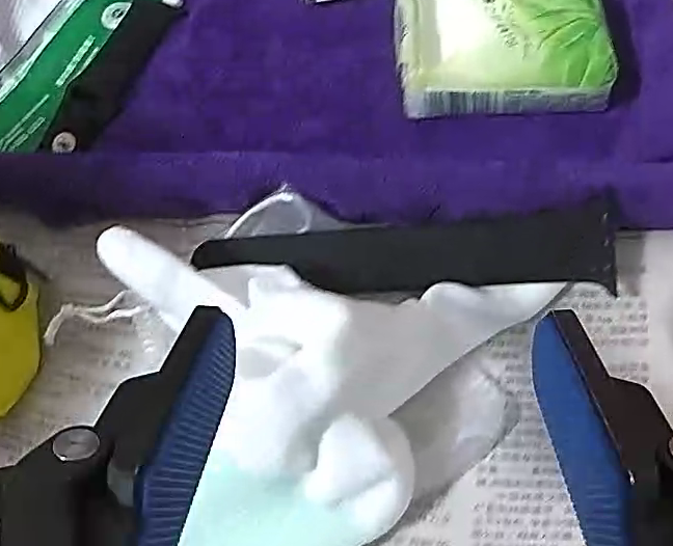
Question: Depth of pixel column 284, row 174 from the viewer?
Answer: 19.1 cm

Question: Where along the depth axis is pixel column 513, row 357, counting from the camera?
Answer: 18.8 cm

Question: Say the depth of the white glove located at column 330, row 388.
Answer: 15.4 cm

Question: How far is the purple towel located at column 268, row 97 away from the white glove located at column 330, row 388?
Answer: 13.4 cm

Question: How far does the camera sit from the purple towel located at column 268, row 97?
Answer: 24.3 cm

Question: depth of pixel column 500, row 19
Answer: 20.1 cm

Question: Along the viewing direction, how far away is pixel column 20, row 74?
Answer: 26.6 cm

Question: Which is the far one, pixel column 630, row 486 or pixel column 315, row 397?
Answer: pixel column 315, row 397

